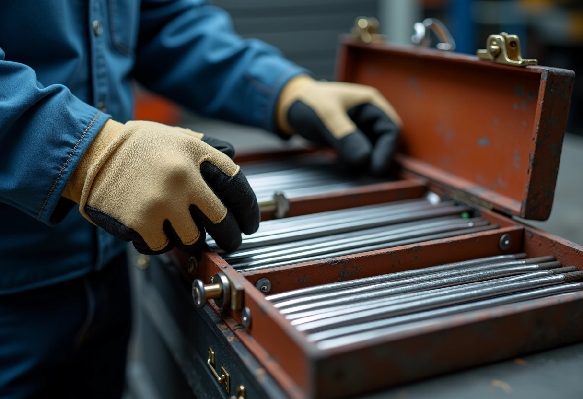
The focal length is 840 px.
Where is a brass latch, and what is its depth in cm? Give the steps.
Position in the image: (504, 51)
Edge pixels: (485, 45), (538, 61)
Size in pixels = √((538 - 485)² + (61 - 45)²) = 55 px
Real size ≈ 5.3 cm
Depth = focal length × real size / size in pixels = 840 × 5.3 / 55 = 80.9 cm
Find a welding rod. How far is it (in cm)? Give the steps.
Position in the image: (425, 294)
Edge pixels: (287, 317), (577, 268)
Size in pixels = √((577 - 287)² + (317 - 268)²) = 294 px
Real size ≈ 24.1 cm
Depth = focal length × real size / size in pixels = 840 × 24.1 / 294 = 68.9 cm
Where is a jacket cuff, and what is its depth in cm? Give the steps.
Position in the image: (70, 163)
Edge pixels: (47, 224), (94, 108)
Size in pixels = √((94 - 47)² + (224 - 108)²) = 125 px
Real size ≈ 10.8 cm
Depth = focal length × real size / size in pixels = 840 × 10.8 / 125 = 72.6 cm
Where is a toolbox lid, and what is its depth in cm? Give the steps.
Position in the image: (471, 120)
Edge pixels: (340, 46), (556, 171)
Size in pixels = √((556 - 340)² + (171 - 46)²) = 250 px
Real size ≈ 26.6 cm
Depth = focal length × real size / size in pixels = 840 × 26.6 / 250 = 89.4 cm
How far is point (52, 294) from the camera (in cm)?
85.5
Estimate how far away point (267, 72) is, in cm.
101.1
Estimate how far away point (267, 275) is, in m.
0.708
